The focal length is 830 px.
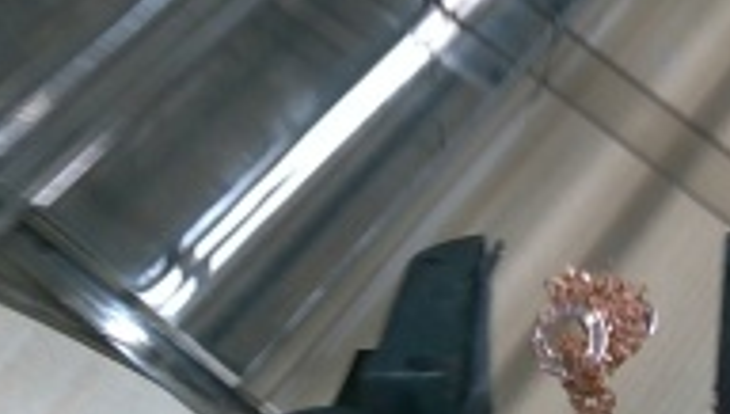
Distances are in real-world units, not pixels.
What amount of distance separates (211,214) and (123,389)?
46 millimetres

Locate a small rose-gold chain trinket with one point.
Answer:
(591, 339)

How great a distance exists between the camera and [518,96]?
0.737ft

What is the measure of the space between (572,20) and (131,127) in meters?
0.12

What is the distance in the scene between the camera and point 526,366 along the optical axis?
196 millimetres

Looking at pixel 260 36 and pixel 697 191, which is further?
pixel 260 36

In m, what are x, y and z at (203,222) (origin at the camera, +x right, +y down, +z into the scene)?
(-0.039, 0.004, 0.219)

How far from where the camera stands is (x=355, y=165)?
0.22 metres

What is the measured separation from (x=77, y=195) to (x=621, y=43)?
0.15m

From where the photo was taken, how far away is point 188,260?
0.22m

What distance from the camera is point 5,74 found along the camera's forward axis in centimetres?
24.0

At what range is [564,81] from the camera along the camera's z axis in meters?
0.23

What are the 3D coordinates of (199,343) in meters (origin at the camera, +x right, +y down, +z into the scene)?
(-0.037, 0.033, 0.206)

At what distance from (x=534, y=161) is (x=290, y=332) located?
0.08 m

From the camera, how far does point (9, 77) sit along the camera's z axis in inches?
9.42

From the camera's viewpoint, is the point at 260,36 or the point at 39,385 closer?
the point at 39,385

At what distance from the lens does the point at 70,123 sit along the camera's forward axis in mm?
233
